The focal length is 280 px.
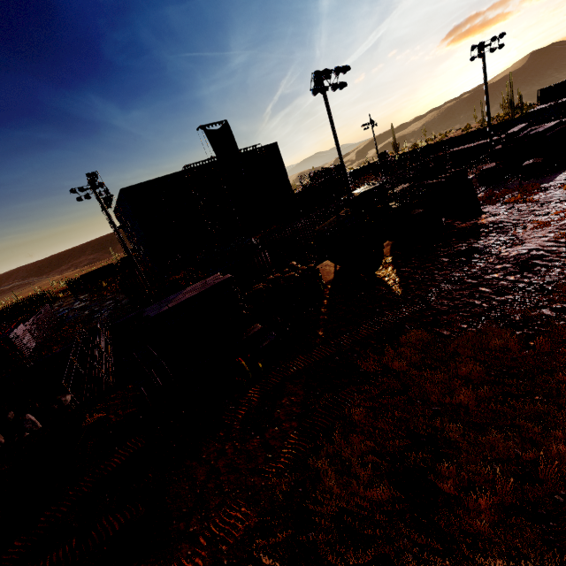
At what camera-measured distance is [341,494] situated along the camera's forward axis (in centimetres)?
596

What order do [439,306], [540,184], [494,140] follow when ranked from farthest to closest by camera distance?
[494,140]
[540,184]
[439,306]

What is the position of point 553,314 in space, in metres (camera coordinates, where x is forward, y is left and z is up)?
(8.52, -8.14, -0.95)

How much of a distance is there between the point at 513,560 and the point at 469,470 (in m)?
1.30

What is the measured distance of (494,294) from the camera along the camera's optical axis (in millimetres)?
10367

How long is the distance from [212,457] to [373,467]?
4.49 meters

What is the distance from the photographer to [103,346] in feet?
65.8

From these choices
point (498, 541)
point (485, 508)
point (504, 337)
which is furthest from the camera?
point (504, 337)

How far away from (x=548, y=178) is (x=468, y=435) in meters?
23.3

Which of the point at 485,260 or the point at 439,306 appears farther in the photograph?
the point at 485,260

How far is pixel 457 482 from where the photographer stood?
538 centimetres

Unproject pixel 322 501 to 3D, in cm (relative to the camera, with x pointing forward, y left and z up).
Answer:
(596, -83, -461)

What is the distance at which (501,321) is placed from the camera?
896 cm

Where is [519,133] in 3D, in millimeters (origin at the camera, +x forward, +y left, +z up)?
(23797, -19893, 12531)

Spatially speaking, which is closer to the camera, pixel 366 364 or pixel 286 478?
pixel 286 478

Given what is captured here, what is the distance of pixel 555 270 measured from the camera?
34.1 ft

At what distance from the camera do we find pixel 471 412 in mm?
6590

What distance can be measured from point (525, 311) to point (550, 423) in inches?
170

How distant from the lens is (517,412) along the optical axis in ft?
20.5

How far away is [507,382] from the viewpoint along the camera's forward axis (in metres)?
6.98

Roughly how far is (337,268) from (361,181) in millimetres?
50477

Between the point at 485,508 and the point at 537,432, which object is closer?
the point at 485,508

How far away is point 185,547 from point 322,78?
71.7 feet
